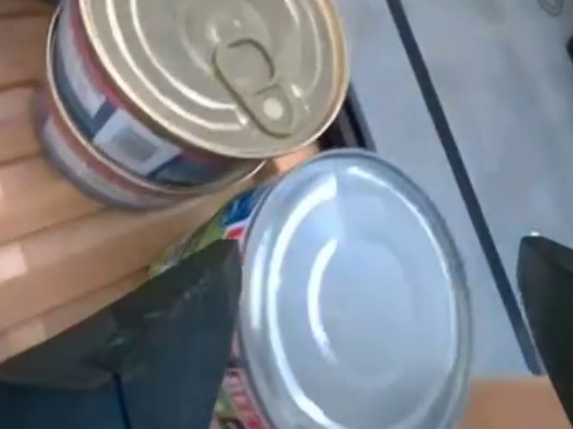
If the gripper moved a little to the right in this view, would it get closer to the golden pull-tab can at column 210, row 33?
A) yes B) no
B
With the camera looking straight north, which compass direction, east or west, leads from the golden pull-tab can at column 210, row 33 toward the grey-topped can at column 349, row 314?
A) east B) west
A
